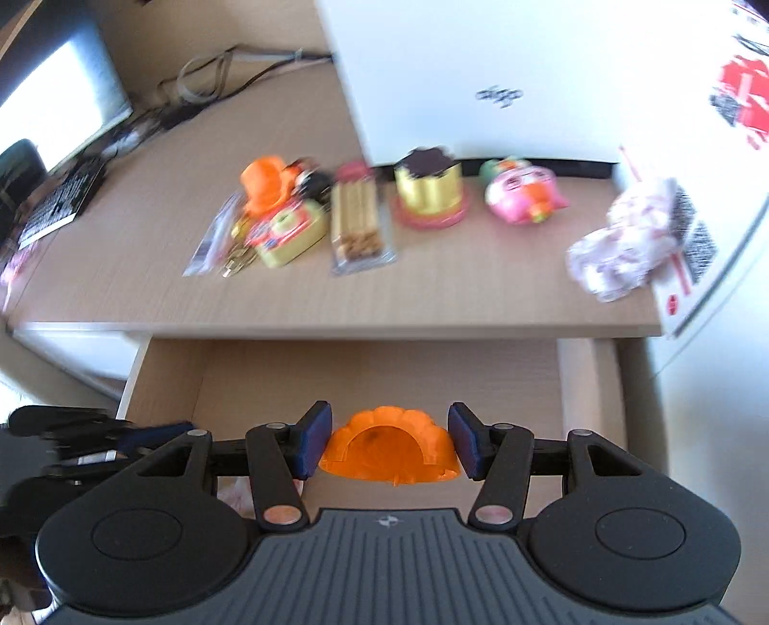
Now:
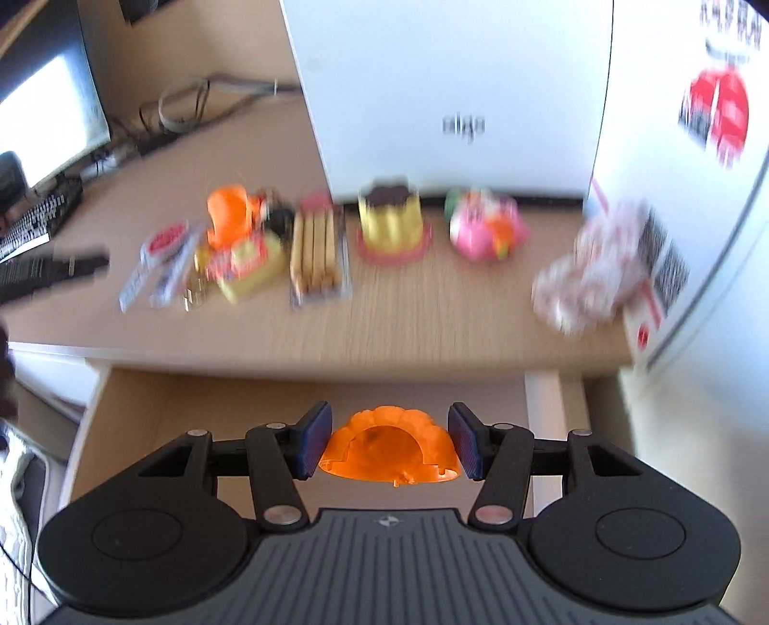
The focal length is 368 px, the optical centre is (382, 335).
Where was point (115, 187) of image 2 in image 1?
[140, 163]
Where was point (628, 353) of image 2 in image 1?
[658, 321]
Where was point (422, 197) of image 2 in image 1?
[458, 164]
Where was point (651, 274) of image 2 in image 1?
[681, 246]
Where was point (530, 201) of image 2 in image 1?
[566, 167]
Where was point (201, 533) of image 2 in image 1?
on the gripper
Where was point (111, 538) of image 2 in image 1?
on the gripper
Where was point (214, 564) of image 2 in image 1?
on the gripper
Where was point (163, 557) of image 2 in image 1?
on the gripper
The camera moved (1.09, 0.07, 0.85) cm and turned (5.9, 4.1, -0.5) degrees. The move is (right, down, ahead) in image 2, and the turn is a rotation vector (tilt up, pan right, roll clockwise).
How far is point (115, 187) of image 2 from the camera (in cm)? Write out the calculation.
Same point in image 1: (140, 163)
Lens distortion: too large to triangulate
Depth by eye ≈ 50.3 cm
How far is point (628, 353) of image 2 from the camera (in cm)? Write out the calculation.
Same point in image 1: (658, 321)
Lens distortion: too large to triangulate
Depth by eye ≈ 19.9 cm
